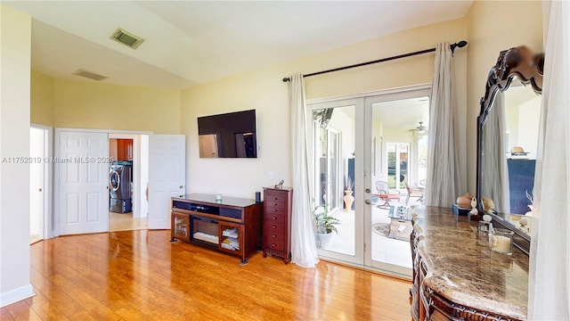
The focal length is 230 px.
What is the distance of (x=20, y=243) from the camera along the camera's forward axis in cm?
238

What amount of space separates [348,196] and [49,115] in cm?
543

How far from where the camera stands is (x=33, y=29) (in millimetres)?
2633

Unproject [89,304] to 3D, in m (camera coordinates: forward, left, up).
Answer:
(2.27, 1.95, -1.43)

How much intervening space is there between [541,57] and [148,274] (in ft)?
12.7

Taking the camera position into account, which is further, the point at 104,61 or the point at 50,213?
the point at 50,213

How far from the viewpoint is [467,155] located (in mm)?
2391

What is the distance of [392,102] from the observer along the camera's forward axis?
113 inches

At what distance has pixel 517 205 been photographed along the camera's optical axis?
1330 millimetres

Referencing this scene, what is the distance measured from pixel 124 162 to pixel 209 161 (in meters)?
3.52

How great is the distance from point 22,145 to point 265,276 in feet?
9.88

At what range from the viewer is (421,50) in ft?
8.46

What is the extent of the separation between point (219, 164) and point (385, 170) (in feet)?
9.31

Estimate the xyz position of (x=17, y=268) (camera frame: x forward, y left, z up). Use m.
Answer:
(2.36, 2.77, -1.12)

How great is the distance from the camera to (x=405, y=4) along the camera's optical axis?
2.29 m

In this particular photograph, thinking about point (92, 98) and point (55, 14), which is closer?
point (55, 14)

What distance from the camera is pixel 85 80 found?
4336 millimetres

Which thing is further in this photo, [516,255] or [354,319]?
[354,319]

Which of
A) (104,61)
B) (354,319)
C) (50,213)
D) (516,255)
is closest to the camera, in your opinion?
(516,255)

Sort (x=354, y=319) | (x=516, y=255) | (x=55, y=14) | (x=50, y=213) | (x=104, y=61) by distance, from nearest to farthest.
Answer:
(x=516, y=255)
(x=354, y=319)
(x=55, y=14)
(x=104, y=61)
(x=50, y=213)

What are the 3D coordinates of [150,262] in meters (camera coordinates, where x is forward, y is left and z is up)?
(3.21, 1.90, -1.44)

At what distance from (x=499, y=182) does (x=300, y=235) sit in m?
2.20

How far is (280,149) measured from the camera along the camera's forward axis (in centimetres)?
357
